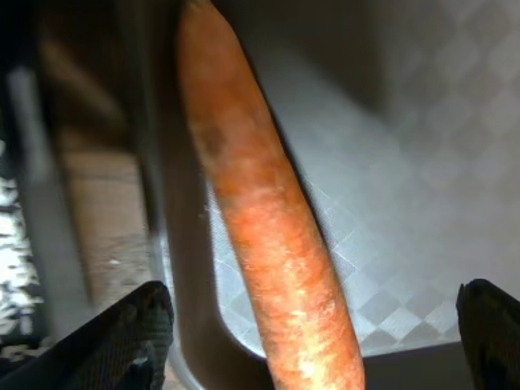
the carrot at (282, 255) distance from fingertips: 1.9 centimetres.
